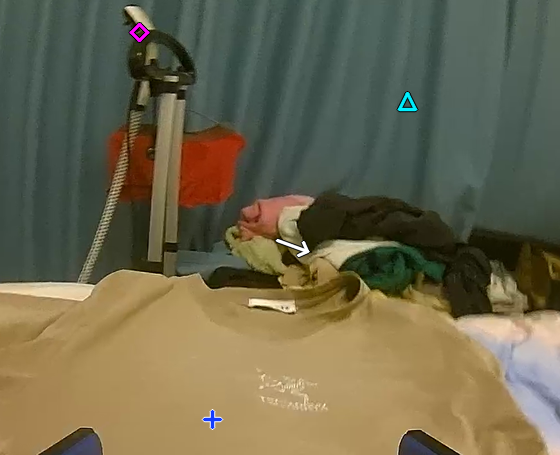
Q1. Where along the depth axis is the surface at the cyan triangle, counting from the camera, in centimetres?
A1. 160.6cm.

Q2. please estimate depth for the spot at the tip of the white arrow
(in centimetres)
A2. 127.2cm.

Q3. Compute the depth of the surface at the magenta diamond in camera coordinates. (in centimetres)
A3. 96.4cm.

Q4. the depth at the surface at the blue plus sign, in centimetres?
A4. 34.7cm.

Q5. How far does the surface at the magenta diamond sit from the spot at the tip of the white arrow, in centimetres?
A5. 69.1cm.

